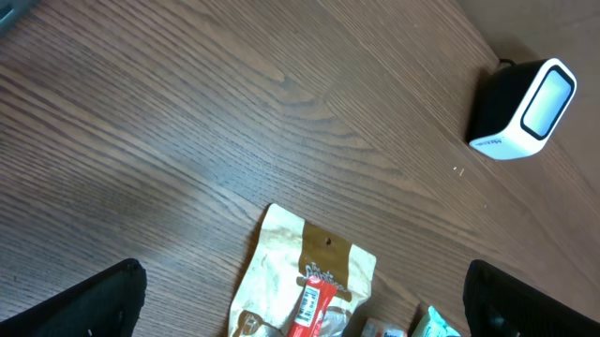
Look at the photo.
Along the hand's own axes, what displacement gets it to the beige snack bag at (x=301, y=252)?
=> 0.1 centimetres right, then 12.3 centimetres down, then 15.1 centimetres forward
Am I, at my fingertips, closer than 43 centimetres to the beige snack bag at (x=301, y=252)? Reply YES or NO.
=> YES
